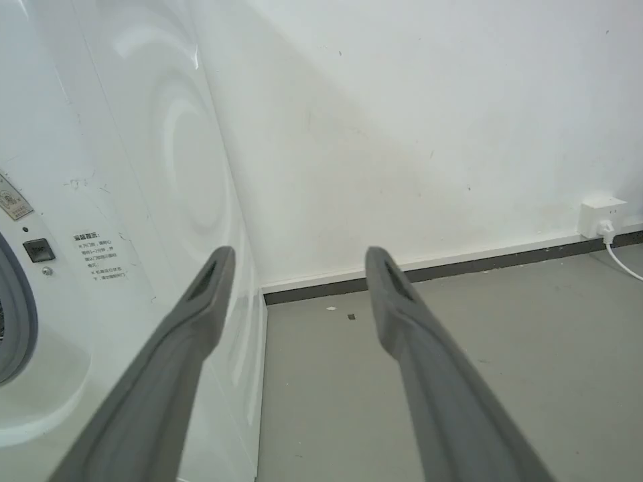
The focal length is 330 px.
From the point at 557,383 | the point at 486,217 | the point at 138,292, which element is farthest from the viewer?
the point at 486,217

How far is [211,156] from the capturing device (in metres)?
0.594

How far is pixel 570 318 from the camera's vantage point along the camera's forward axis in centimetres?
76.7

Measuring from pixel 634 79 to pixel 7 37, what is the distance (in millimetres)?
1121

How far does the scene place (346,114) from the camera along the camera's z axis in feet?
2.425

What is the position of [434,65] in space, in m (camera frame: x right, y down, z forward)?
(0.240, -0.377, 0.716)

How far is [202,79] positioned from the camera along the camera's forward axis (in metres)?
0.620

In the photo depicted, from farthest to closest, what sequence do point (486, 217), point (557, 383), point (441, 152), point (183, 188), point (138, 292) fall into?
point (486, 217) > point (441, 152) > point (557, 383) > point (183, 188) > point (138, 292)

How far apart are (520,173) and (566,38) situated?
29.9 centimetres

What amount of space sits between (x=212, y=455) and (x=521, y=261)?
900 mm

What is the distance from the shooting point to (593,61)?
0.747 meters

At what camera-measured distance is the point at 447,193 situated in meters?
0.847

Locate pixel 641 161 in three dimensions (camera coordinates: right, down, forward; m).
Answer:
(0.817, -0.203, 0.869)

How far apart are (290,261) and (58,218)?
2.148ft

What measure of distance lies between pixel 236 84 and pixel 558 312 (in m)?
0.885

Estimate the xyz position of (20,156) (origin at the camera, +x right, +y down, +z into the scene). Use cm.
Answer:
(-23.1, -6.5, 22.7)

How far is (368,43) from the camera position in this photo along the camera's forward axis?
0.683 metres

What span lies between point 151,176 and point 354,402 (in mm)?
557

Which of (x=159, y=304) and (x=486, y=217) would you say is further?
(x=486, y=217)

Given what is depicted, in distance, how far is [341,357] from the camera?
2.470ft

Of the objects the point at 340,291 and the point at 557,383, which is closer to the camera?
the point at 557,383

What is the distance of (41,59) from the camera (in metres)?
0.202
